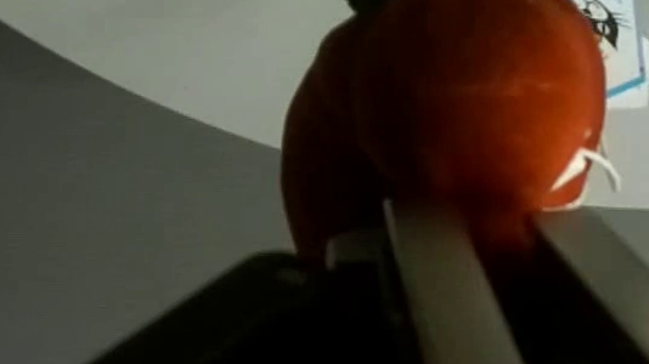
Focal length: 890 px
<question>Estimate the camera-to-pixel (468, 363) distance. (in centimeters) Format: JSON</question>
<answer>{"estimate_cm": 9.7}</answer>
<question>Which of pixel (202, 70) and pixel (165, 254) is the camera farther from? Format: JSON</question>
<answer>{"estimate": "pixel (165, 254)"}</answer>
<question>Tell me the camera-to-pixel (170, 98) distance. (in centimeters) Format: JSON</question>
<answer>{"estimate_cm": 67.6}</answer>
